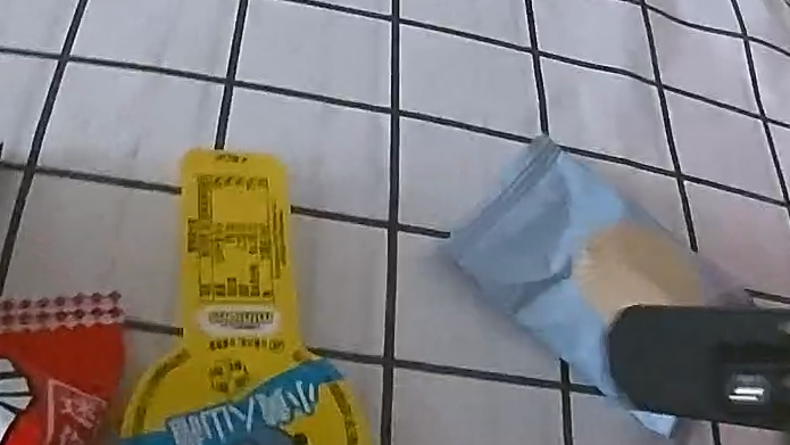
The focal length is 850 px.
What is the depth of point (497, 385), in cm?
20.7
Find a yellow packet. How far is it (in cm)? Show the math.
Position in the image: (244, 441)
Edge pixels: (127, 405), (361, 418)
Apparent size = √((361 - 127)² + (418 - 405)²) = 234 px
Physical size ≈ 5.0 cm
Distance = focal length × physical size / apparent size = 850 × 5.0 / 234 = 18.2 cm
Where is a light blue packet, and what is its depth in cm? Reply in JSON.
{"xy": [522, 240], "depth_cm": 21.8}
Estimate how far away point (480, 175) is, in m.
0.234
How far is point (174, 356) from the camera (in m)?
0.183
